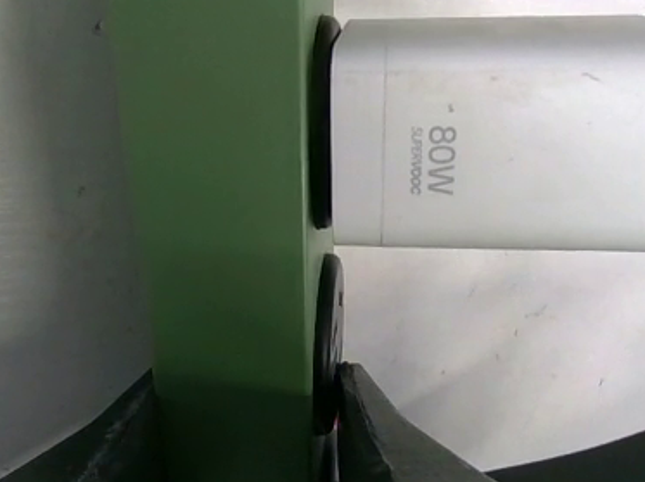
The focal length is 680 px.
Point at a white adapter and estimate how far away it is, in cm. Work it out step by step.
Location: (583, 132)
Endpoints: (537, 247), (541, 17)
Apparent size = √((541 − 537)² + (247 − 17)²) = 230 px
Real size ≈ 3.7 cm
Depth = focal length × real size / apparent size = 680 × 3.7 / 230 = 10.9 cm
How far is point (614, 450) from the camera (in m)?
0.182
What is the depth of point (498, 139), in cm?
10.2
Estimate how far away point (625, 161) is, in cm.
10.3
